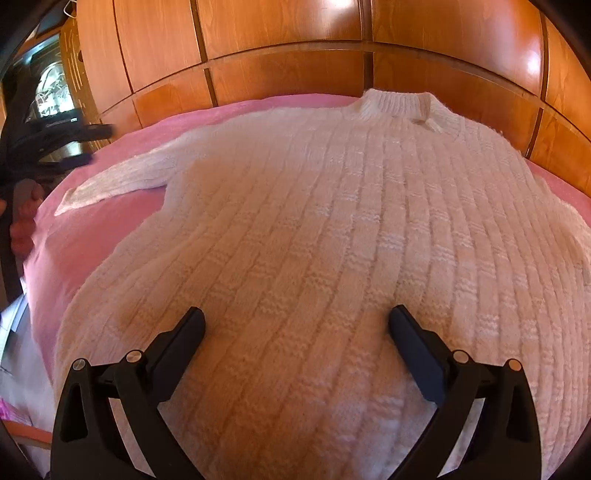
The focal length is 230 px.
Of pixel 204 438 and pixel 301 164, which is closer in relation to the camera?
pixel 204 438

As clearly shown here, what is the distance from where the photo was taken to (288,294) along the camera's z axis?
11.3 centimetres

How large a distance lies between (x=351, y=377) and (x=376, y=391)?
0.041 feet

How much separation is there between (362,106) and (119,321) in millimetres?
345

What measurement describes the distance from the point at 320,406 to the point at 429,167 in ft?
0.67

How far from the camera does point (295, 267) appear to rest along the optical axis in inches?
4.86

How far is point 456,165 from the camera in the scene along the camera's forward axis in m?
0.17

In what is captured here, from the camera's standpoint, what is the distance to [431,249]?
0.12 meters

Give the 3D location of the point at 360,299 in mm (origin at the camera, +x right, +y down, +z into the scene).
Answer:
(33, 23, 107)

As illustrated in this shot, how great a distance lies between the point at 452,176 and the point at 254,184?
177 mm

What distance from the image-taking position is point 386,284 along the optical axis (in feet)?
0.36

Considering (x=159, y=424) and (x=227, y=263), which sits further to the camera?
(x=227, y=263)

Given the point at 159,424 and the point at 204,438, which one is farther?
the point at 204,438

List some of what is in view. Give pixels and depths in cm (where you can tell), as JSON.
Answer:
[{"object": "white knit sweater", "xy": [332, 221], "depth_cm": 14.1}, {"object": "wooden headboard", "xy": [287, 74], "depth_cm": 38.6}, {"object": "pink bedspread", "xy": [74, 250]}]

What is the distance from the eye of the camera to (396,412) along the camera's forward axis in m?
0.07

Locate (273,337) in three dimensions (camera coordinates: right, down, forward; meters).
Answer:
(-0.009, 0.040, 0.099)

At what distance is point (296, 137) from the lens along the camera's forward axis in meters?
0.22

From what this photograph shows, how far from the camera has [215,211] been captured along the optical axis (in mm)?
168
